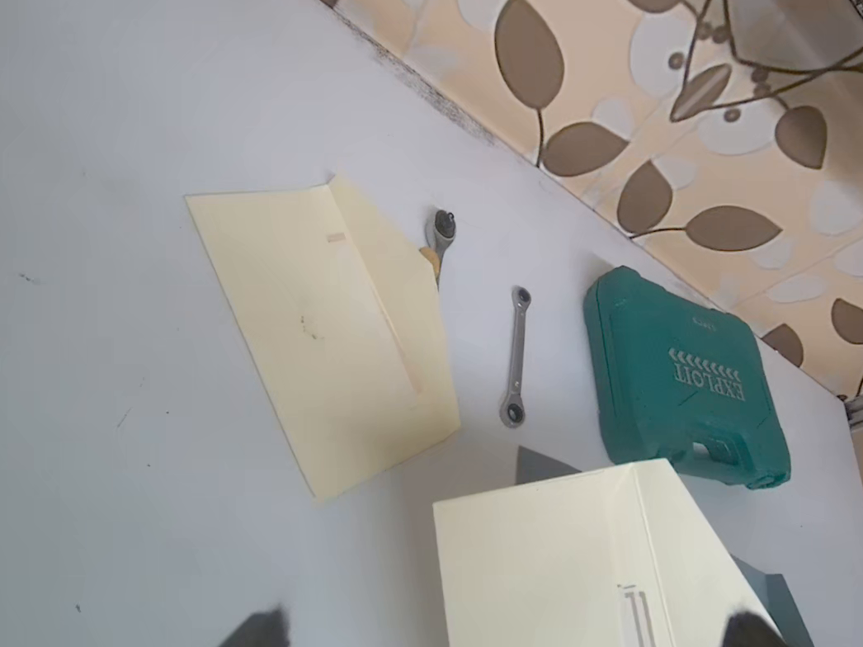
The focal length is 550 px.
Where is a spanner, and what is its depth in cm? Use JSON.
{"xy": [511, 411], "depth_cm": 47.7}
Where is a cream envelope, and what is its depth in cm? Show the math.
Position in the image: (330, 291)
Opposite edges: (289, 191), (405, 459)
Size in pixels = √((405 - 289)² + (459 - 191)²) = 292 px
Real size ≈ 21.8 cm
Distance = focal length × real size / size in pixels = 550 × 21.8 / 292 = 41.1 cm
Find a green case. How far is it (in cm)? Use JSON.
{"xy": [676, 356], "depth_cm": 56.7}
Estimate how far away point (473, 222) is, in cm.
55.3
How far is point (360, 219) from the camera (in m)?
0.46
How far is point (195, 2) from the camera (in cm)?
47.1
